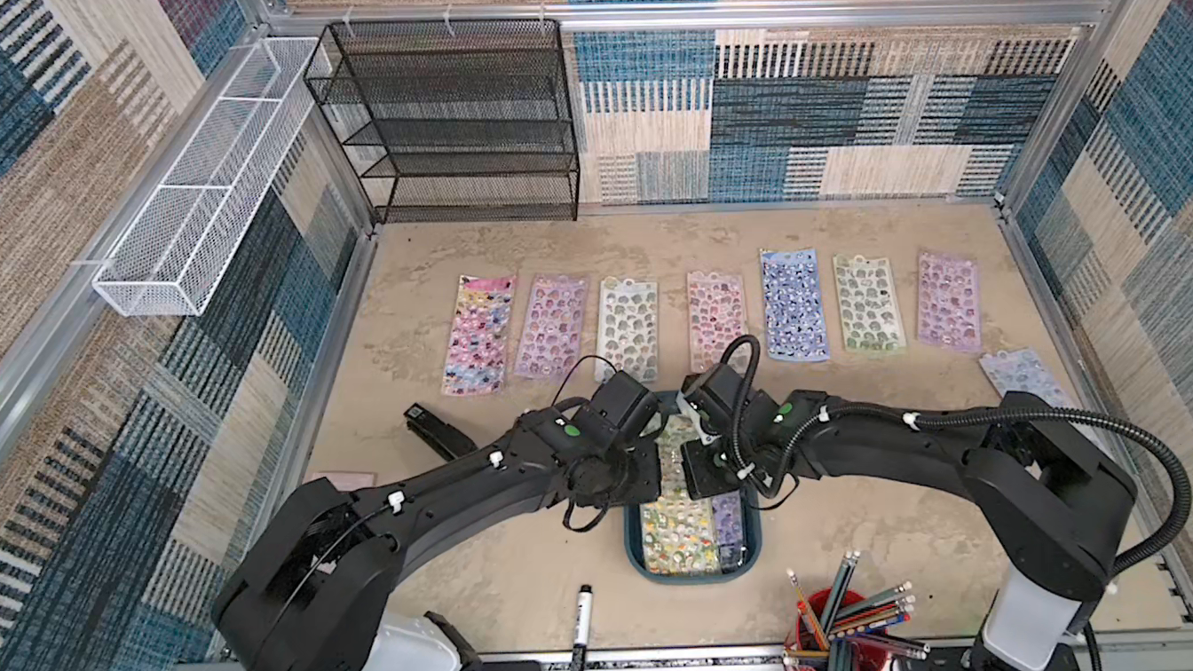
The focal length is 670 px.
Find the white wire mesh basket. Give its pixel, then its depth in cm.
(178, 248), 72.1 cm
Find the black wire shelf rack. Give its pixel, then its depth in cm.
(439, 120), 111.8 cm
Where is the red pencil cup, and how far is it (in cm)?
(833, 648), 71.6 cm
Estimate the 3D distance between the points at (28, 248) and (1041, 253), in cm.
137.2
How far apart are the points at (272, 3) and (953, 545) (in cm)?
116.0
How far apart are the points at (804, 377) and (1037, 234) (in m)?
0.539
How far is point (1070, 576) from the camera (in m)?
0.465
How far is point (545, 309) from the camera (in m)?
1.090
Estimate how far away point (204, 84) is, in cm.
83.9
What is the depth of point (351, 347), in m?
1.058
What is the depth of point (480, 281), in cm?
112.6
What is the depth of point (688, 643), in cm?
79.4
